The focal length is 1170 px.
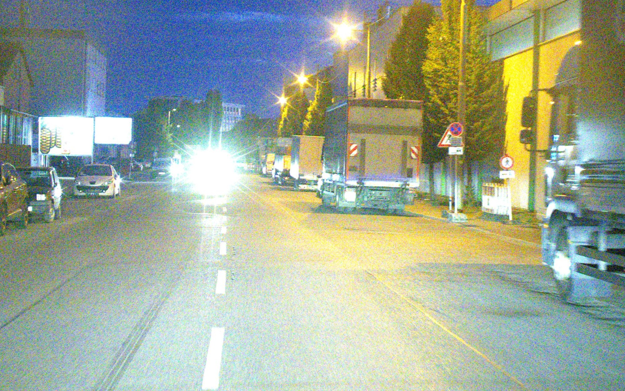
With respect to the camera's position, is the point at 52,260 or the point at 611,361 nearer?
the point at 611,361

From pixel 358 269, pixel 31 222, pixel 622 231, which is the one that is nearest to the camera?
pixel 622 231

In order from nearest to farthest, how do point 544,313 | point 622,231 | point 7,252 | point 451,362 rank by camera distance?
1. point 451,362
2. point 544,313
3. point 622,231
4. point 7,252

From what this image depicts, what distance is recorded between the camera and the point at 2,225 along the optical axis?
23.7m

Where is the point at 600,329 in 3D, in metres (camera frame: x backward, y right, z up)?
(-11.17, 2.76, -1.28)

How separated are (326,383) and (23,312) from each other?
15.4ft

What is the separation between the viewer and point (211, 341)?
10.2 m

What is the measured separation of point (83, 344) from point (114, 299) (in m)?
3.13

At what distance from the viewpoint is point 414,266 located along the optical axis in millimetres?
17989

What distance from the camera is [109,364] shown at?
9.07m

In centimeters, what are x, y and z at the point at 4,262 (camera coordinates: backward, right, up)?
(-1762, -465, -100)

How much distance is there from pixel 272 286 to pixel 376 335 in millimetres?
4176

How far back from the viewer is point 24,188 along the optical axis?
82.9 ft

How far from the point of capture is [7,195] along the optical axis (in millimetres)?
23730

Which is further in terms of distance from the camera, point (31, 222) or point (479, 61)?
point (479, 61)

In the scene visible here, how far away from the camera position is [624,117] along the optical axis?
38.0 ft

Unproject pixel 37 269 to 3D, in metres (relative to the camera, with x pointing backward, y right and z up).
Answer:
(-16.60, -3.91, -1.05)

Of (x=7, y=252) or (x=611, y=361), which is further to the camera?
(x=7, y=252)

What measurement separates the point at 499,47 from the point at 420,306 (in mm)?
36878

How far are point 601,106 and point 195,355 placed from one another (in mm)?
5606

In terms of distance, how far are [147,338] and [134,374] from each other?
175cm

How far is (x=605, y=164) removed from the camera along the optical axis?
12.0 metres

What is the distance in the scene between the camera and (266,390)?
811 cm
